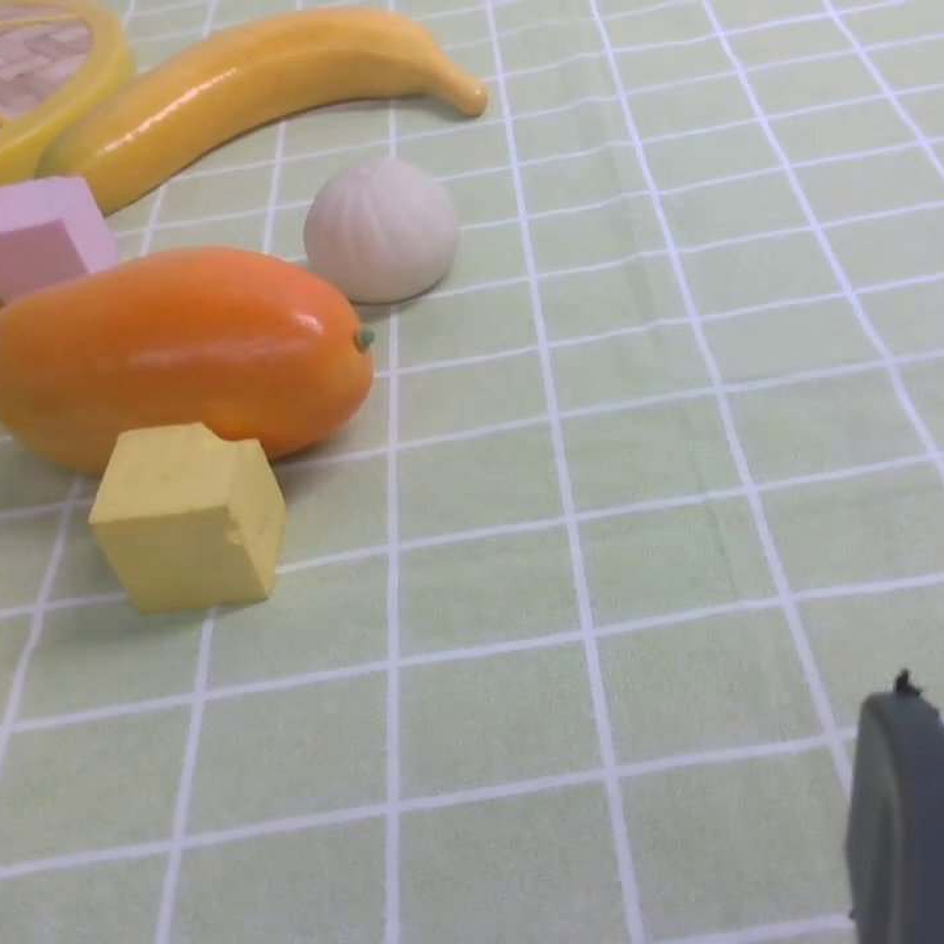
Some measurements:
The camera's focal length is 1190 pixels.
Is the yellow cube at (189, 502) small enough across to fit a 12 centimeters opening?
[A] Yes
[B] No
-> A
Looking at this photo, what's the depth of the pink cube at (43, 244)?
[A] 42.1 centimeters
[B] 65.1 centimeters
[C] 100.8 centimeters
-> A
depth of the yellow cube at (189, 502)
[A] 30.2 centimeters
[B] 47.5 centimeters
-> A
